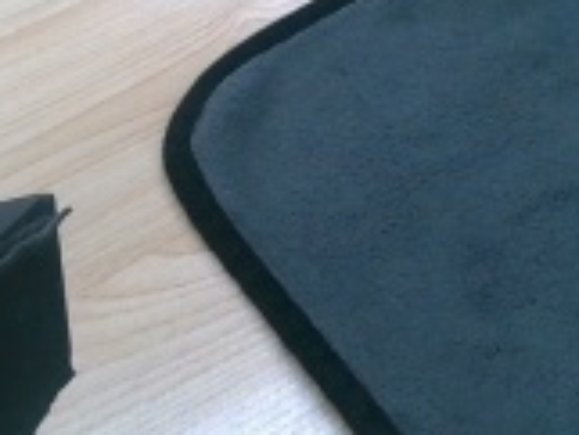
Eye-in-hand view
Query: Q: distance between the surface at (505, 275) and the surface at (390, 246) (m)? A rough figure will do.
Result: 0.03 metres
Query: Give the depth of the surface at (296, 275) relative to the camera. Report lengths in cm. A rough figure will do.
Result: 22 centimetres
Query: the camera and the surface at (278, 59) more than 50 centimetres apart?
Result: no
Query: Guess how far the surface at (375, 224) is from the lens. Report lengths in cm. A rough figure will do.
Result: 23 centimetres
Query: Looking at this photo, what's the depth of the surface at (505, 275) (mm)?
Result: 223 millimetres
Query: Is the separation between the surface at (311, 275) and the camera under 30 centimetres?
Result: yes
